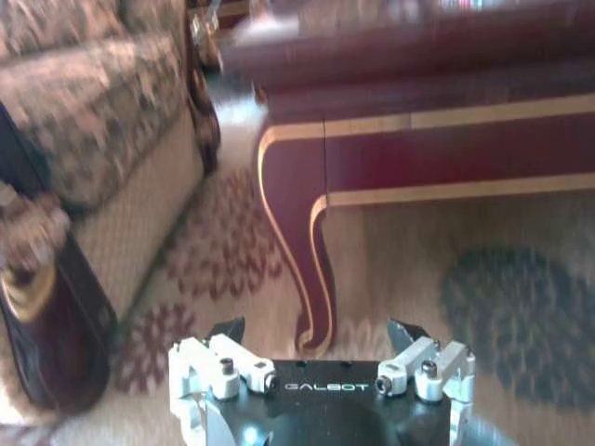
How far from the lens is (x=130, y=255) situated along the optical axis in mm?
796

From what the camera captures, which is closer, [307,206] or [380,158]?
[380,158]

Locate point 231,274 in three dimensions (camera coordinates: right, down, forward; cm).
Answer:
(-22.3, 12.0, 96.0)

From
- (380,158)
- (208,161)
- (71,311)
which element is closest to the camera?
(380,158)

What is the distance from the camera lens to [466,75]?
0.406 metres

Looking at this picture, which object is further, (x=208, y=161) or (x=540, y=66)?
(x=208, y=161)

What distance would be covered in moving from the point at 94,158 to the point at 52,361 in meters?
0.318

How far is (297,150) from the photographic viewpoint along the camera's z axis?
1.608 feet

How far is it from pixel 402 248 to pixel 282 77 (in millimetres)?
652

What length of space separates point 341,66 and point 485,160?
25.5cm

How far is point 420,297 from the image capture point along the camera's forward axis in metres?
0.804

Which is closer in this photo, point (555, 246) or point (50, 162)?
point (50, 162)

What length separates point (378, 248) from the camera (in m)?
0.943

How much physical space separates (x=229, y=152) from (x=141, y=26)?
53.8cm

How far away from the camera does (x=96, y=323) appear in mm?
671

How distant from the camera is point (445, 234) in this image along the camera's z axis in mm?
942

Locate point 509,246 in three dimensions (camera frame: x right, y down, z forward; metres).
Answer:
(0.607, 0.050, 0.871)

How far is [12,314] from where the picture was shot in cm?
53.0

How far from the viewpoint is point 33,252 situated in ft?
1.655

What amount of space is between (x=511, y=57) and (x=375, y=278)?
1.874 ft

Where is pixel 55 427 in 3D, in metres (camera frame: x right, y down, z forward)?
(-0.568, 0.355, 0.692)

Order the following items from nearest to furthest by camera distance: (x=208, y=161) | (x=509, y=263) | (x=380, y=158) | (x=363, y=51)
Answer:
(x=363, y=51), (x=380, y=158), (x=509, y=263), (x=208, y=161)

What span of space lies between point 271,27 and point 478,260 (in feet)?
2.535
